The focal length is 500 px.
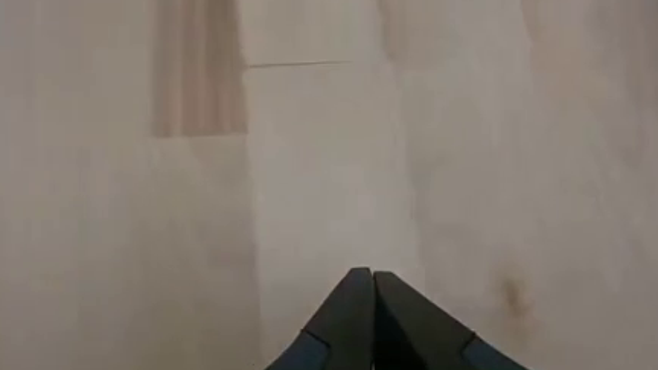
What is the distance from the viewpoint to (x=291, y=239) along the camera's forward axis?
0.138 metres

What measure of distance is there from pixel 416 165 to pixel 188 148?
2.64 inches

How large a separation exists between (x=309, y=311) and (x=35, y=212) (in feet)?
0.260

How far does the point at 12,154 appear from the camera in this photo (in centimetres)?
13.6

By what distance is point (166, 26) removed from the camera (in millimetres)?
151

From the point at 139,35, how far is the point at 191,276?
7.4 cm

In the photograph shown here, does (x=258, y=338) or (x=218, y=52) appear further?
(x=218, y=52)

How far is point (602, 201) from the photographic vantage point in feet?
0.495

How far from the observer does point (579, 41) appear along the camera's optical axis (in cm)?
16.5

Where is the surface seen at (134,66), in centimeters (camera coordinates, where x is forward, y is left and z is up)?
(14.6, 5.7, 3.5)

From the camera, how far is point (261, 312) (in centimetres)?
13.2

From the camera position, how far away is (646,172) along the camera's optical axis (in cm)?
15.5

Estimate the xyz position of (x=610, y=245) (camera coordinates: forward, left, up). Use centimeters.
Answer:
(14.8, -8.5, -1.9)

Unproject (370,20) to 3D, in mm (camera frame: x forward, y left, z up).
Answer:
(158, -13, 52)

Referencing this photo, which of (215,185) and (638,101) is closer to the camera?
(215,185)

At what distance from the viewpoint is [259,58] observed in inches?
5.95

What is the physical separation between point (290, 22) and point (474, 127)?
0.066 m

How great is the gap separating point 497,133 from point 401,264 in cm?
5.2

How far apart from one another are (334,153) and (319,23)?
0.043 m

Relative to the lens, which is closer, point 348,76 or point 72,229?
point 72,229

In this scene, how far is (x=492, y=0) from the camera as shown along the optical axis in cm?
16.5
